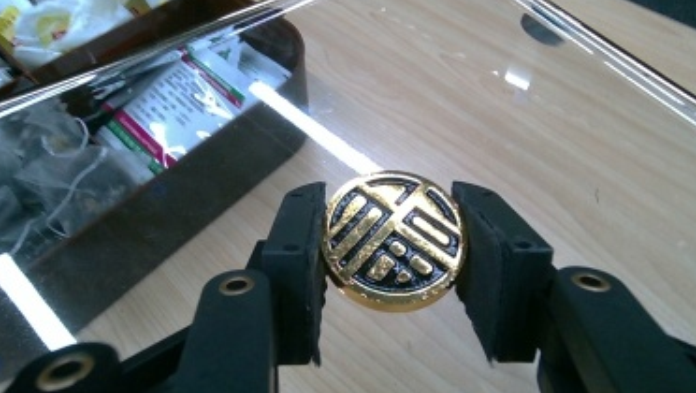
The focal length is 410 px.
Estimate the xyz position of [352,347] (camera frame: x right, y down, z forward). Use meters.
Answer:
(0.003, 0.078, 0.212)

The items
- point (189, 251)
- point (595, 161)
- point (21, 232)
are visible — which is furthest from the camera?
point (595, 161)

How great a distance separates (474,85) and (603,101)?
0.098 meters

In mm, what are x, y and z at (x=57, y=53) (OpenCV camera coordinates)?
(-183, -90, 254)

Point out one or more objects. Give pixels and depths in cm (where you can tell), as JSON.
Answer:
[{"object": "clear lid", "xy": [537, 101]}, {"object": "knob", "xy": [395, 242], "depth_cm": 8.9}]

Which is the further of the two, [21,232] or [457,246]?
[21,232]

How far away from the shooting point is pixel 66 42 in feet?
0.848

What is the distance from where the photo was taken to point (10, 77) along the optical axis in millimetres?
236

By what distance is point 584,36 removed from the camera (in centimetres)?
34.1

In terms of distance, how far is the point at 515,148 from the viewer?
10.98 inches

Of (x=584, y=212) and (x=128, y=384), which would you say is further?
(x=584, y=212)

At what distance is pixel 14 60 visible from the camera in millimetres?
241

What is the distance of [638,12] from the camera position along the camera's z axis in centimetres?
36.1

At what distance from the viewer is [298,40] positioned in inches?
9.35

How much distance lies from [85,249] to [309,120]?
0.524ft

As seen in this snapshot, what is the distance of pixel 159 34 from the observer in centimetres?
28.0

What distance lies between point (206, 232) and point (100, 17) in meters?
0.166

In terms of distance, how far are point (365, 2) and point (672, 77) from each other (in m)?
0.260
